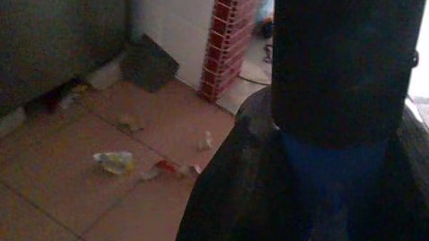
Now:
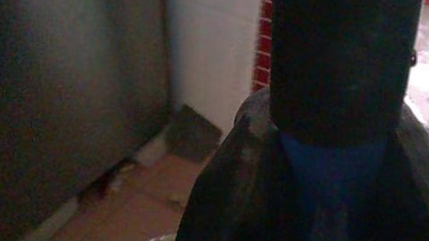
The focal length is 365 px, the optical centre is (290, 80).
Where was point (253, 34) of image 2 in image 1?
out of view
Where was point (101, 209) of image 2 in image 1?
[49, 122]
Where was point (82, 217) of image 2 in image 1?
[29, 128]
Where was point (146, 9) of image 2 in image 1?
out of view
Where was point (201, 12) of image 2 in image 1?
out of view
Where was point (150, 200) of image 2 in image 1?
[100, 120]
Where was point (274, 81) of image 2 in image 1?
on the gripper
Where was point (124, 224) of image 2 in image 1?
[72, 138]
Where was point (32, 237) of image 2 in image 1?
out of view
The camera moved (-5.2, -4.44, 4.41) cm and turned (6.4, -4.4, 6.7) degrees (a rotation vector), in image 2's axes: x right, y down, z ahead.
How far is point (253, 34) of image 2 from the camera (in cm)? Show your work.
Same point in image 1: out of view, so can't triangulate
Depth ~ 100.6 cm
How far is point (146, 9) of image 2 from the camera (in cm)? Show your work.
Same point in image 1: out of view, so can't triangulate
Depth ~ 95.3 cm
